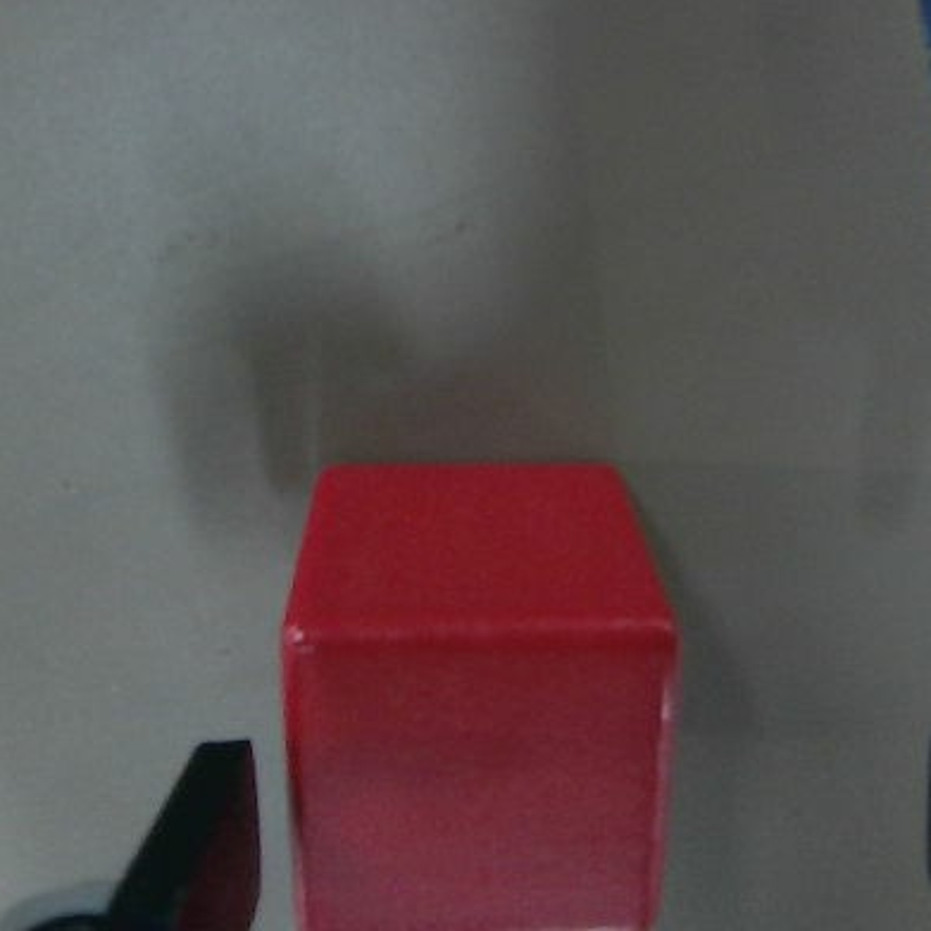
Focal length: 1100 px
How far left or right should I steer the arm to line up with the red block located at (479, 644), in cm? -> left 1.5 cm
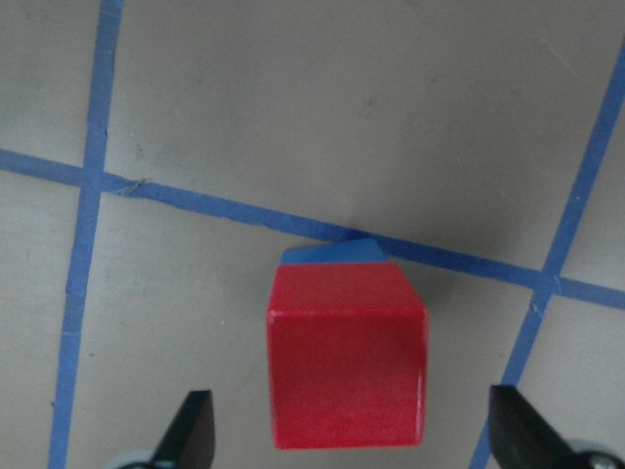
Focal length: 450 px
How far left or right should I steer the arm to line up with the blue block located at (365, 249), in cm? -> right 1.2 cm
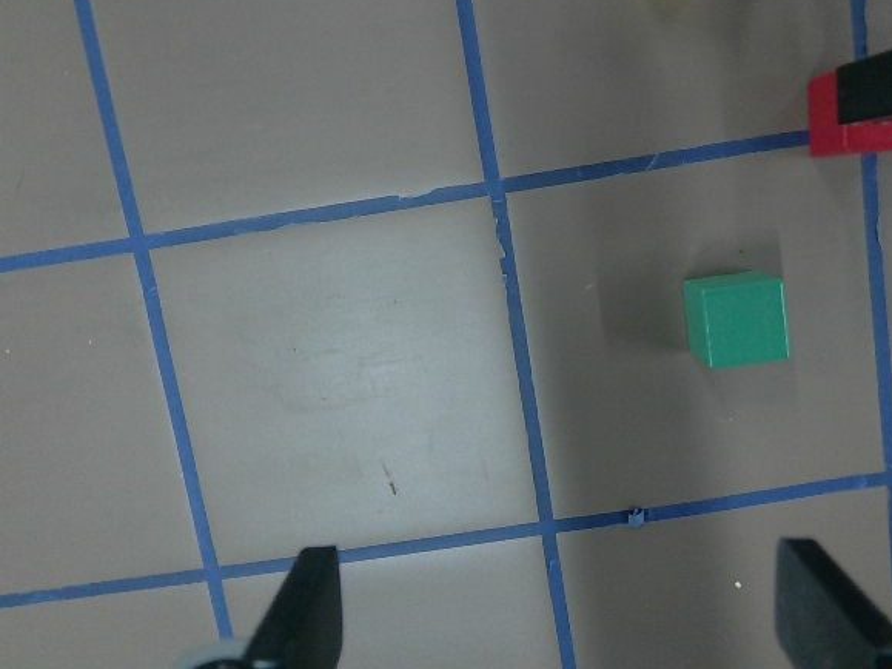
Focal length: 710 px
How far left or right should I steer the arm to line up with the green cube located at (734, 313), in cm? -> right 12.6 cm
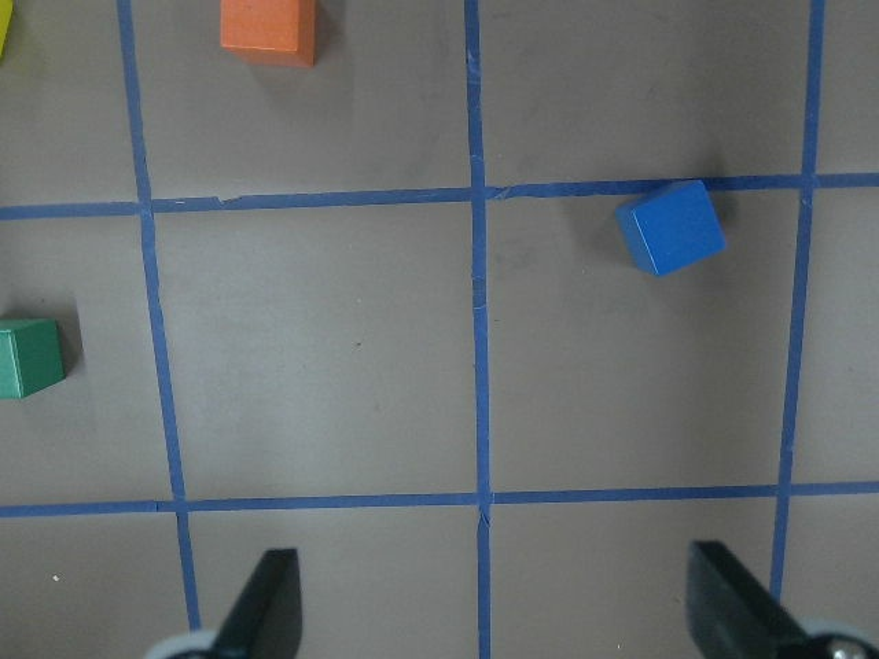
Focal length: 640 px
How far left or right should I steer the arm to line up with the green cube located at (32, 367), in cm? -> left 30.9 cm
